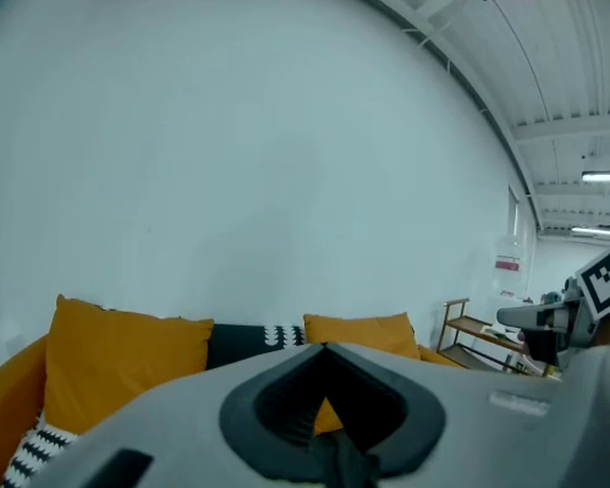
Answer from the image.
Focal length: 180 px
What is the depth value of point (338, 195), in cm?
Point (338, 195) sits about 68.8 centimetres away.
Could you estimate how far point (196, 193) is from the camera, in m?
I'd estimate 0.523 metres.
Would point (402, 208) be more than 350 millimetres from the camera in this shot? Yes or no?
Yes
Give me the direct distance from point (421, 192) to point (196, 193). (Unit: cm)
I get 100.0 centimetres.
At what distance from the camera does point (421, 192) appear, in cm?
About 85.0 centimetres from the camera.
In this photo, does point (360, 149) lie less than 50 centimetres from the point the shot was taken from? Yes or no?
No
